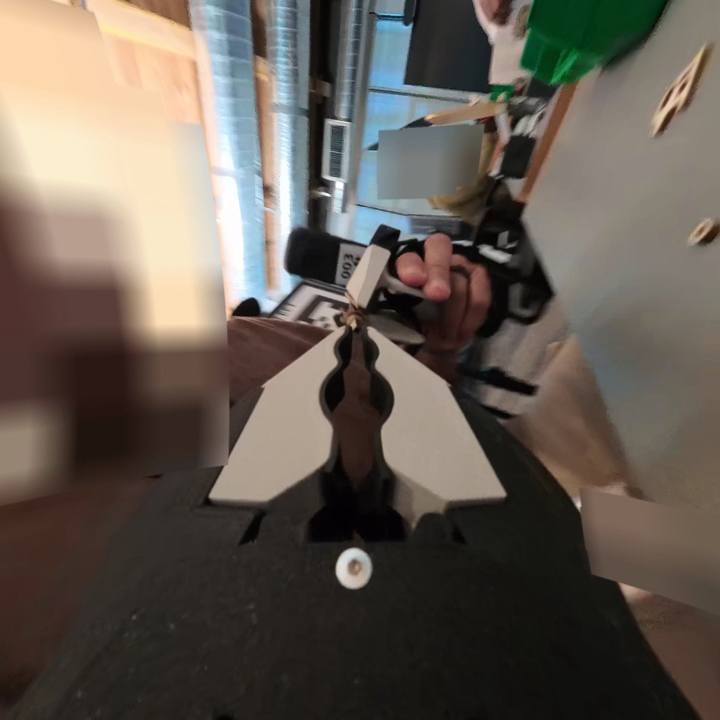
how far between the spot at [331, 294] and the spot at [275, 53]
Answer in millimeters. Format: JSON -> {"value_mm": 3223}
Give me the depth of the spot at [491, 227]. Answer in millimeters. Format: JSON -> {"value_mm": 1341}
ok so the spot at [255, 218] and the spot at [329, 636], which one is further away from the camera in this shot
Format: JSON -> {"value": "spot at [255, 218]"}
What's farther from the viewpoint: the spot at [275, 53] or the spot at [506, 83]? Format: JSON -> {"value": "spot at [275, 53]"}
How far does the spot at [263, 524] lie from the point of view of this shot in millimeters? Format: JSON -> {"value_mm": 60}
